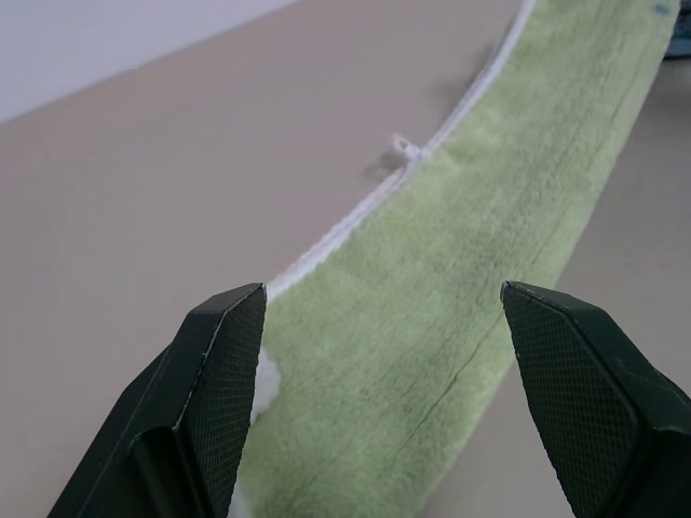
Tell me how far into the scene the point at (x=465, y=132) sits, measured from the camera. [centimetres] 27.7cm
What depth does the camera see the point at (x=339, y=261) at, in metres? 0.219m
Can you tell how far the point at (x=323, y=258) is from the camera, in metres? 0.221m
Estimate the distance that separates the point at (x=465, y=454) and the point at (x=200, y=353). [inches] 4.3in
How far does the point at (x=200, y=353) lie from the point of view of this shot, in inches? 2.7in
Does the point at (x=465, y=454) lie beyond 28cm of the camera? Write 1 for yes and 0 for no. 0
